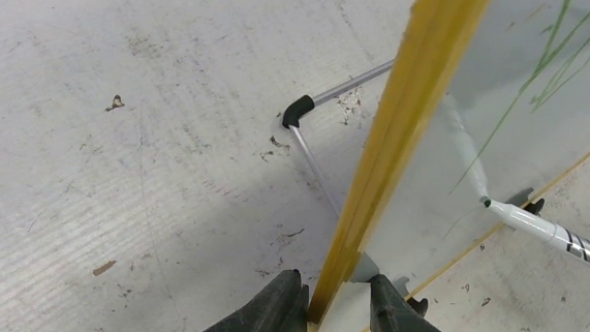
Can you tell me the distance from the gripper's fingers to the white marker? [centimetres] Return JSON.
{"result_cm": 8.1}
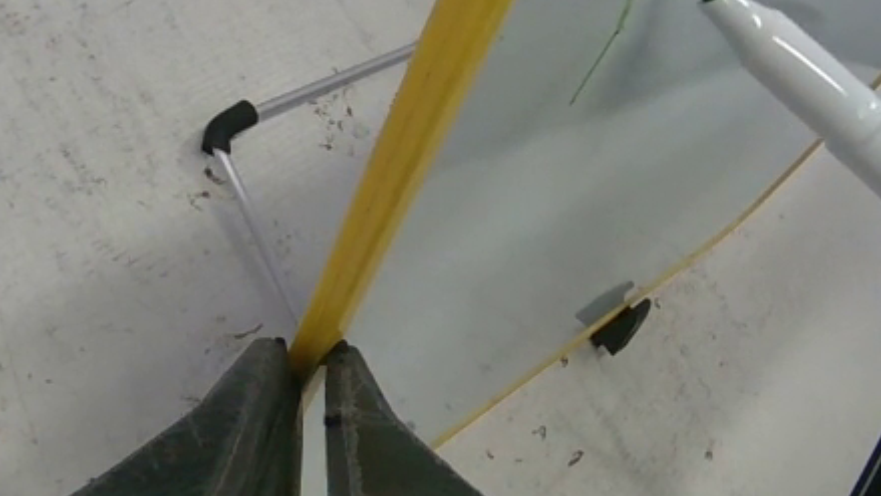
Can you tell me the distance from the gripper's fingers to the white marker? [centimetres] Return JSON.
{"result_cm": 9.1}
